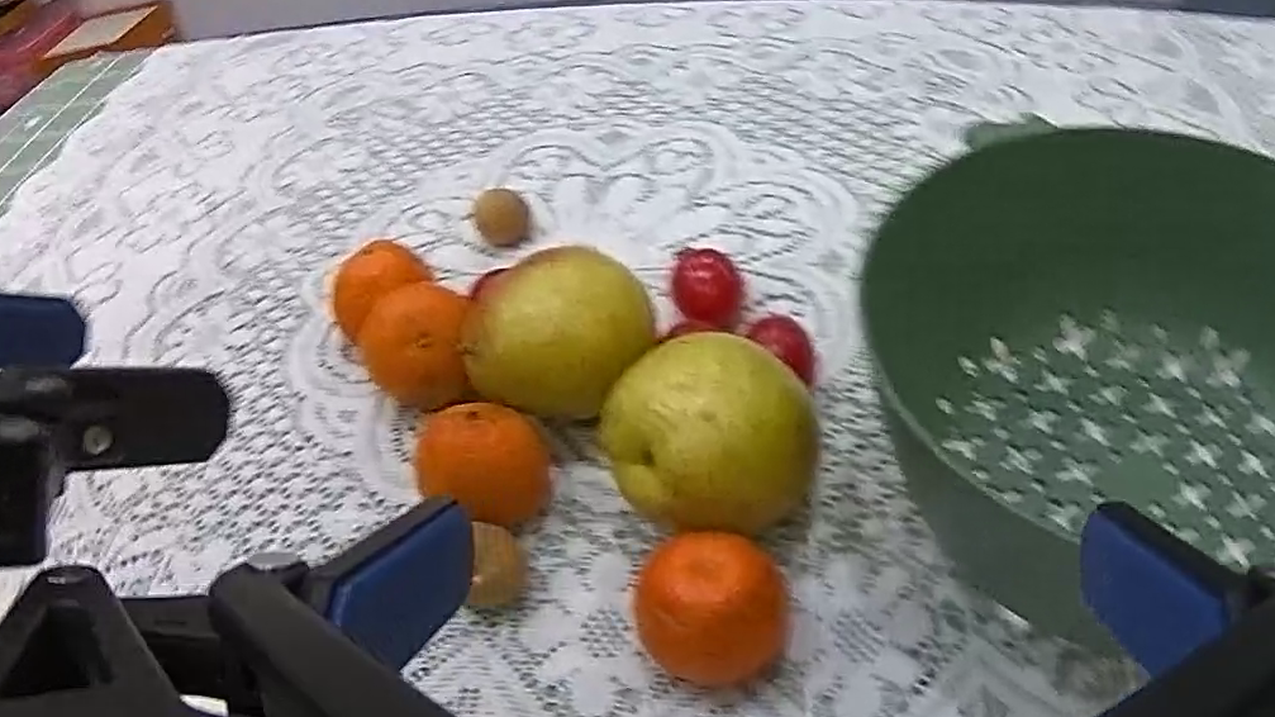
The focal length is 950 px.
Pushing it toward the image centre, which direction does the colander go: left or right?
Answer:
left
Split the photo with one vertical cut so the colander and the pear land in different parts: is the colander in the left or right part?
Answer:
right
